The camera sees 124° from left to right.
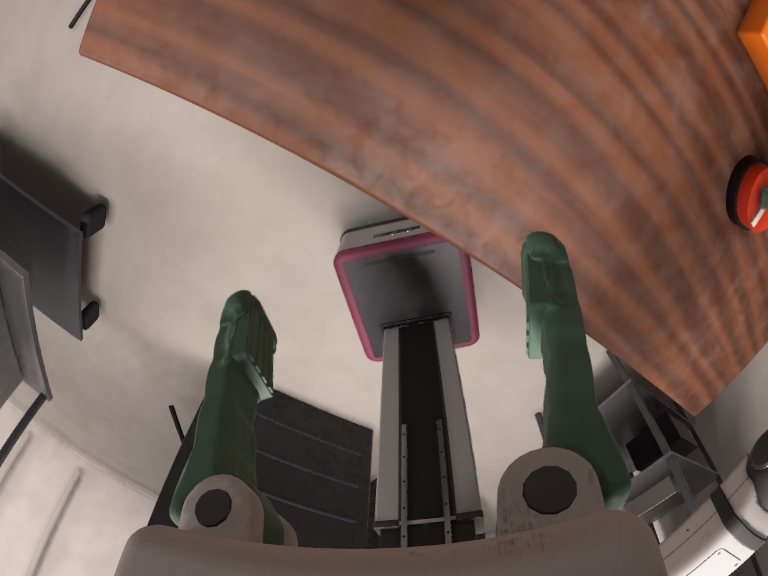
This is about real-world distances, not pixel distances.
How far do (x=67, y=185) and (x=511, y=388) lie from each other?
7.470 feet

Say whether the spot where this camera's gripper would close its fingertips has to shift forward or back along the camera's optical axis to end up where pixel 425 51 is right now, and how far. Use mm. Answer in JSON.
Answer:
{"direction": "forward", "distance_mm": 138}

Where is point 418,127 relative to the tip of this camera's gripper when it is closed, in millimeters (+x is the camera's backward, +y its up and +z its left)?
(-177, 154, -31)

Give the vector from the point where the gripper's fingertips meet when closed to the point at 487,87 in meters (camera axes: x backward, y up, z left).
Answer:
(-0.153, 0.191, -0.096)

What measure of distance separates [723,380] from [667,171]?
0.57 meters

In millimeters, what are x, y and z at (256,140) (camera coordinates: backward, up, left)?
(-1032, 478, 413)

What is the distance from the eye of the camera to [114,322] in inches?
57.75

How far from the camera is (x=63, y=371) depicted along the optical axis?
5.750 ft

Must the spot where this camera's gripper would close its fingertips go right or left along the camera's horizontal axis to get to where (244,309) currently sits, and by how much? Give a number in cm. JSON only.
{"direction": "left", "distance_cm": 5.4}

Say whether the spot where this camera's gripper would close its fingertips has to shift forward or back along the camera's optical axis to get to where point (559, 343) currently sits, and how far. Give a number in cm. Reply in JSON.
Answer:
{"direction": "back", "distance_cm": 5.6}

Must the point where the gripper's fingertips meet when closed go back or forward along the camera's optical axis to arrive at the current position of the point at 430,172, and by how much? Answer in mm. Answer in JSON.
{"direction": "forward", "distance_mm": 200}

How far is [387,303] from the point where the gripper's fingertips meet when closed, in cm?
91.9

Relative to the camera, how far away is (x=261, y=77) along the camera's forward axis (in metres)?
0.29

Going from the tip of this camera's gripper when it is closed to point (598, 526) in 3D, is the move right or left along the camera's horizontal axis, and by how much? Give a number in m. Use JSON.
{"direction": "right", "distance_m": 0.025}

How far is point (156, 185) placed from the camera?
1104 mm

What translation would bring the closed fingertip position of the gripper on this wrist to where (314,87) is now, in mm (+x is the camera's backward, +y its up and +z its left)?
(-158, 191, 68)

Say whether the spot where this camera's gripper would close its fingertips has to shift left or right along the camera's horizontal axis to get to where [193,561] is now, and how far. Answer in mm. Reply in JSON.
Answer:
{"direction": "left", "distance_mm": 31}

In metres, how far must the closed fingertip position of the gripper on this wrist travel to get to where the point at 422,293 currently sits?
0.90

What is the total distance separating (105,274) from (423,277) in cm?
146.2

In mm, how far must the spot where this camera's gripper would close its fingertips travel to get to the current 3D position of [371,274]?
870
